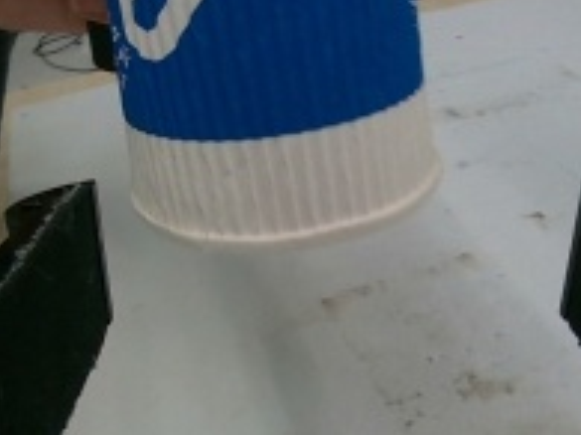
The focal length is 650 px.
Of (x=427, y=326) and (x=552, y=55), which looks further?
(x=552, y=55)

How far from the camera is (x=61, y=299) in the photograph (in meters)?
0.092

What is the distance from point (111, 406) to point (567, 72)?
0.375m

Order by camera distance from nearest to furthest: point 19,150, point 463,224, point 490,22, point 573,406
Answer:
point 573,406
point 463,224
point 19,150
point 490,22

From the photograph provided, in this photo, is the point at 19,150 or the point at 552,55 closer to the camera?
the point at 19,150

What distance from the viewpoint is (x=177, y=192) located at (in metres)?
0.138

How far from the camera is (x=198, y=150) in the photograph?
0.132 meters

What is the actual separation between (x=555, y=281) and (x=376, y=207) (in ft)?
0.589

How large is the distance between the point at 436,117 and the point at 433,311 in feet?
0.594

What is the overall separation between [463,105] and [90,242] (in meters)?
0.361

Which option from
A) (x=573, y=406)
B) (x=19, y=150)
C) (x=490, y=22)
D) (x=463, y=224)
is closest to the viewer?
(x=573, y=406)

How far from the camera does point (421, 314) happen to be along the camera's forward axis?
0.273 meters

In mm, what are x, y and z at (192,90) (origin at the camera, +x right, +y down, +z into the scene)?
(-19, -25, 128)

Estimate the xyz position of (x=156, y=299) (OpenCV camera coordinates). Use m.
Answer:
(-0.062, 0.038, 0.299)

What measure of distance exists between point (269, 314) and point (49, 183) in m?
0.193

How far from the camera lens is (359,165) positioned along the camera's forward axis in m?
0.131

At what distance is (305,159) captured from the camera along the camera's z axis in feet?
0.423

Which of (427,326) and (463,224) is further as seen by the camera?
(463,224)

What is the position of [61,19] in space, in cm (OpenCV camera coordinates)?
(-8.8, -7.5, 25.1)

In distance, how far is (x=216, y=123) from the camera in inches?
5.06

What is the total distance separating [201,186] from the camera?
13.4 cm

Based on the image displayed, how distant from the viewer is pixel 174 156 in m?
0.135
